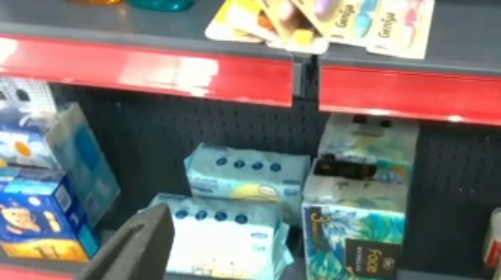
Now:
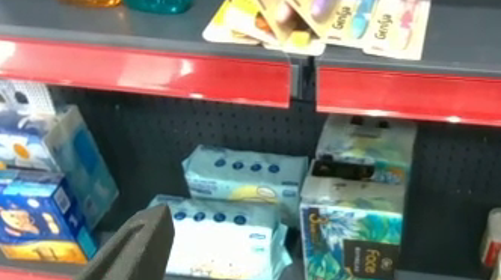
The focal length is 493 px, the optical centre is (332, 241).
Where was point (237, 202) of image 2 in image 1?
[239, 201]
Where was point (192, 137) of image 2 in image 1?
[194, 135]
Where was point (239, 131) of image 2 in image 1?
[241, 130]
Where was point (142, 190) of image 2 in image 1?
[144, 188]
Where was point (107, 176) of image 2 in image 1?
[109, 174]
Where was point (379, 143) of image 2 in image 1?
[381, 142]
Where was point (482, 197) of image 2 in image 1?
[484, 197]
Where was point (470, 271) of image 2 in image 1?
[472, 271]
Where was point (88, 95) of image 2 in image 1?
[89, 93]
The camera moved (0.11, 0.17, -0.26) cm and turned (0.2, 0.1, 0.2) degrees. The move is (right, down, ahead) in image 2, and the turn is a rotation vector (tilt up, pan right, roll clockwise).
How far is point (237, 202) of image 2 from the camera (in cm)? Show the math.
Same point in image 1: (239, 201)
Lens distortion: small
Without the rotation = (239, 201) rotated by (-0.2, -0.1, -0.2) degrees = (238, 203)
Shift in x = 238 − 237 = 1 px, too small to triangulate
Estimated depth ≈ 75.3 cm
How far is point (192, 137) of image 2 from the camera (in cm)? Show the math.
Same point in image 1: (194, 135)
Lens distortion: small
Without the rotation = (194, 135) rotated by (-0.2, -0.1, -0.2) degrees = (193, 137)
Shift in x = 193 − 192 = 1 px, too small to triangulate
Estimated depth ≈ 81.3 cm
